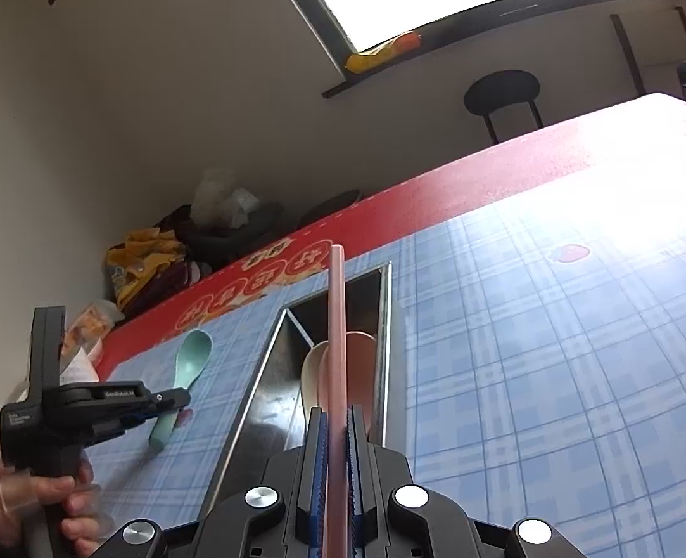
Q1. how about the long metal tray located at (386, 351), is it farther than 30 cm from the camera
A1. No

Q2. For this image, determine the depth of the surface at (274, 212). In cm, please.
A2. 124.2 cm

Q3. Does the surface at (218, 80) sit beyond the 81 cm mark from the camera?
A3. Yes

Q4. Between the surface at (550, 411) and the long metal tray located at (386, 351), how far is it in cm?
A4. 8.7 cm

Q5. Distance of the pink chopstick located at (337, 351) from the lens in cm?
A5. 14.6 cm

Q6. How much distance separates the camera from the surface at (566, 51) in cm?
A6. 95.8 cm

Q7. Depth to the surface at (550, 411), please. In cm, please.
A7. 15.6 cm

